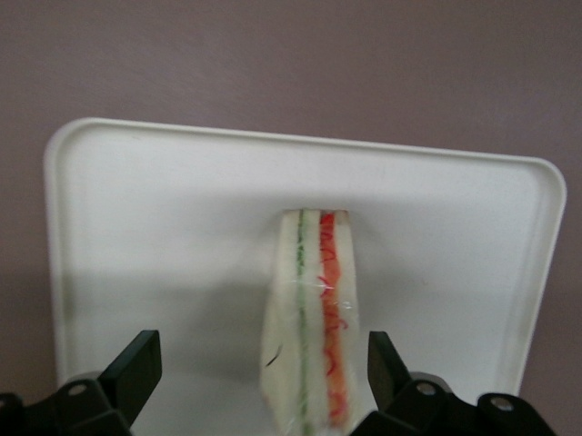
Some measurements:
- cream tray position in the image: (164, 228)
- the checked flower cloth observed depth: Not visible
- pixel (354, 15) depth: 243 mm
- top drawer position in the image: Not in frame
